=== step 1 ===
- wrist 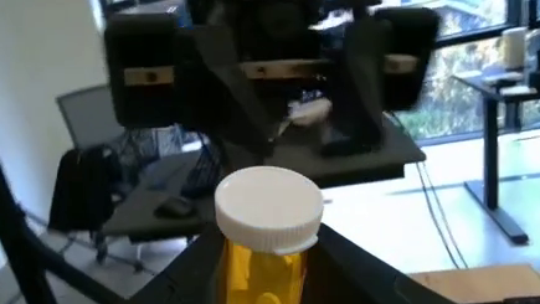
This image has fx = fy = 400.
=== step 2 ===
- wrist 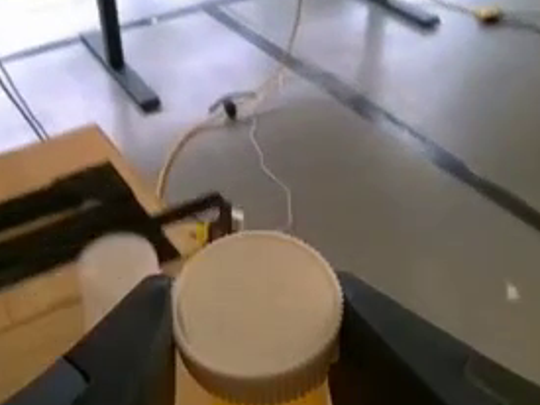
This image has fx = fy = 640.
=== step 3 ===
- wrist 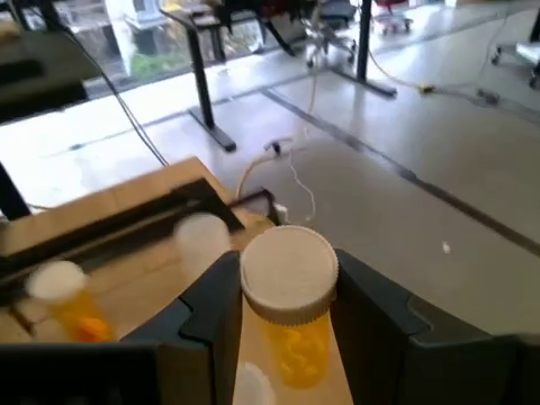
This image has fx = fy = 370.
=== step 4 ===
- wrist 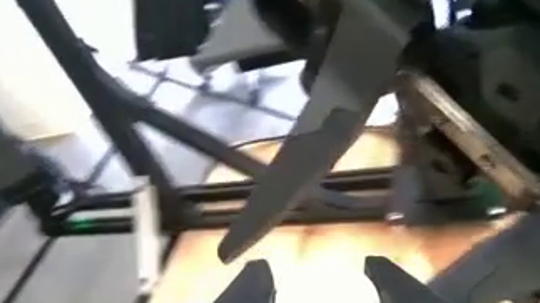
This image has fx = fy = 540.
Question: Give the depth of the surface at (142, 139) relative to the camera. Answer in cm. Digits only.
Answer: 66.4

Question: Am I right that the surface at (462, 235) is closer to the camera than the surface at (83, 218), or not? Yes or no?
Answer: yes

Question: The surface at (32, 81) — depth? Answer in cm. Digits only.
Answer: 294.0

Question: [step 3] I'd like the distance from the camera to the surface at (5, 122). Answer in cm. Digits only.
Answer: 68.4

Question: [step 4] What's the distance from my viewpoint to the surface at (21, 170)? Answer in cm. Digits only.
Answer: 78.2

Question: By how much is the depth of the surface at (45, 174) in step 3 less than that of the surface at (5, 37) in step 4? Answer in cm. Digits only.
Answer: 47.1

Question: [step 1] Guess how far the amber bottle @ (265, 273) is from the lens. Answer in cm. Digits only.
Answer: 9.2

